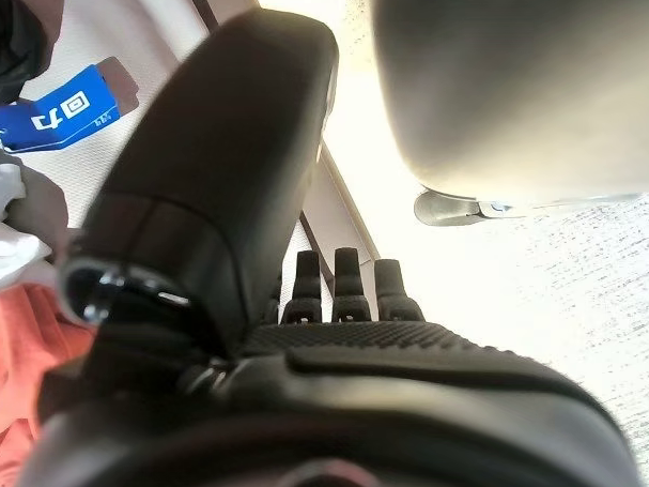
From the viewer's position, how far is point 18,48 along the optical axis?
24.7 cm

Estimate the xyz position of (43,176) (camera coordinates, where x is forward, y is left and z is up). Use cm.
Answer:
(25.8, 23.7, 5.7)

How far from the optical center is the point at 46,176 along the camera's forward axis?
259 mm

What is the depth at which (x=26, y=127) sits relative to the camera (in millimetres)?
260

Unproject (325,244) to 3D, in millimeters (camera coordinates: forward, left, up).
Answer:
(413, -1, 0)

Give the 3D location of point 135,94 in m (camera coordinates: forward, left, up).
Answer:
(0.291, 0.176, 0.139)

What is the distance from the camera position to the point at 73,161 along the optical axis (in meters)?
0.267

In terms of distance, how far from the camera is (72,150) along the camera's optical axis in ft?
0.880

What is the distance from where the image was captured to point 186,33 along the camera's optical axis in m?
0.367

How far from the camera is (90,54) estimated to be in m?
0.291

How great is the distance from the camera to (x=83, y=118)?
27.1 cm

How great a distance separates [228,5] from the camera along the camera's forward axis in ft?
1.423
